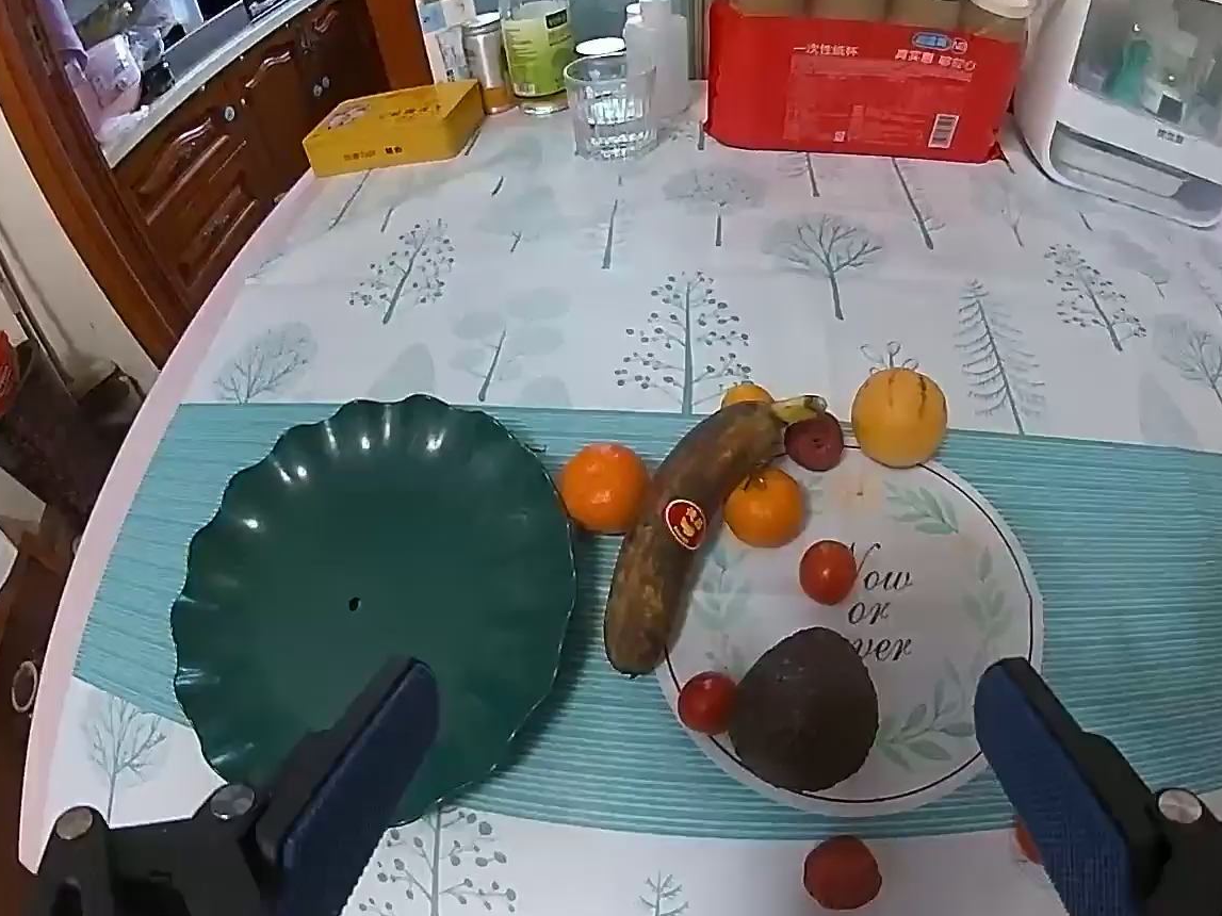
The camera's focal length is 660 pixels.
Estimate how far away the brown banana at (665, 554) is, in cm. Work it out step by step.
Real size: about 13.7 cm
Opposite edges: (605, 648), (765, 402)
Size in the image = sqrt((765 - 605)^2 + (648 - 402)^2) = 293 px
Distance = focal length * real size / size in the image = 660 * 13.7 / 293 = 30.9 cm
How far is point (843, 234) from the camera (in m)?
0.479
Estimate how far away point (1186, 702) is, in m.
0.275
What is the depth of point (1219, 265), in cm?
49.1
